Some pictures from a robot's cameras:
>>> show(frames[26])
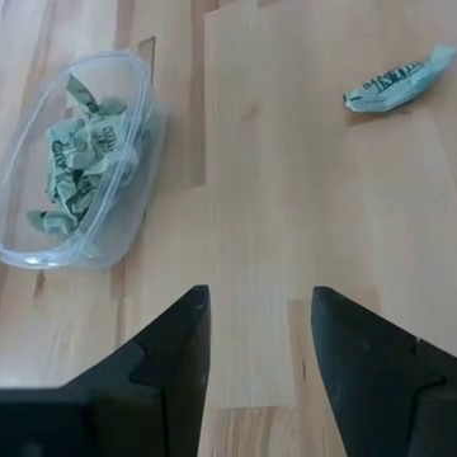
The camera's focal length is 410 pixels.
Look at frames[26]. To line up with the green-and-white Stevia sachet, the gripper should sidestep right.
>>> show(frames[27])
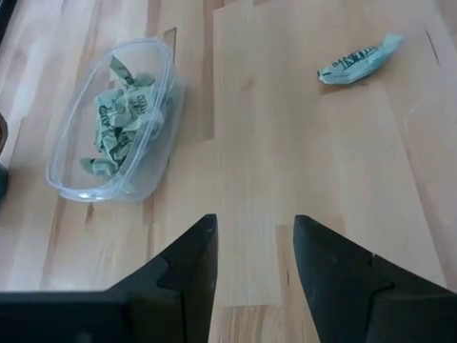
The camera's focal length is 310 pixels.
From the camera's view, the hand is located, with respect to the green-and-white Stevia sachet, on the left.
